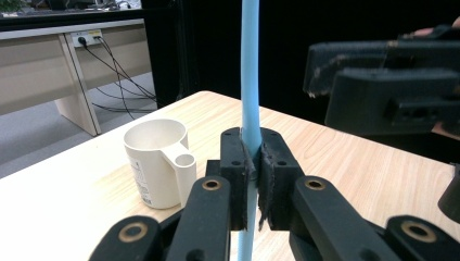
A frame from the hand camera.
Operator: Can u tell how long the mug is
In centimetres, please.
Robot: My estimate is 11.4 cm.
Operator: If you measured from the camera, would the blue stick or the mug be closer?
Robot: The blue stick is nearer.
